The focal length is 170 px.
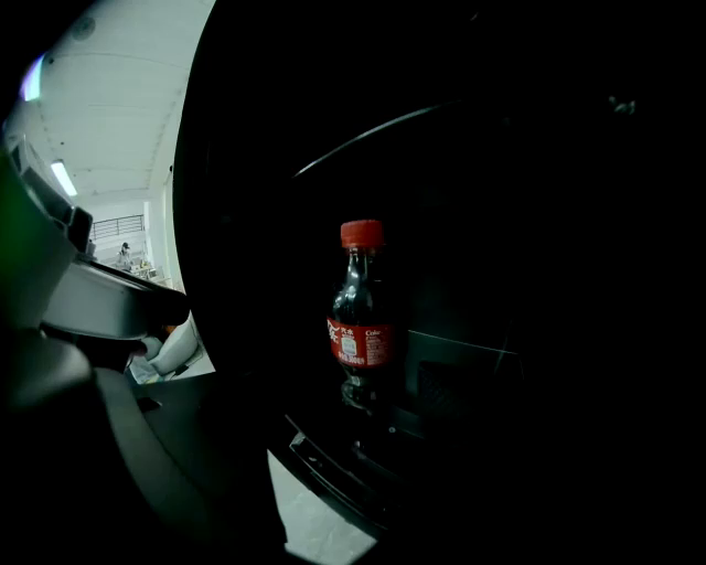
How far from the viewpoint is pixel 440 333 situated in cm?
25.9

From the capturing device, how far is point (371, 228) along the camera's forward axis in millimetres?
101

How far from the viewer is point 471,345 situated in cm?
22.4

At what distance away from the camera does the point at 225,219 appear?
0.523 ft

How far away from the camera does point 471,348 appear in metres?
0.224

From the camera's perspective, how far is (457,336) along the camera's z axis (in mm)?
243

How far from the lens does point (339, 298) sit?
0.122m
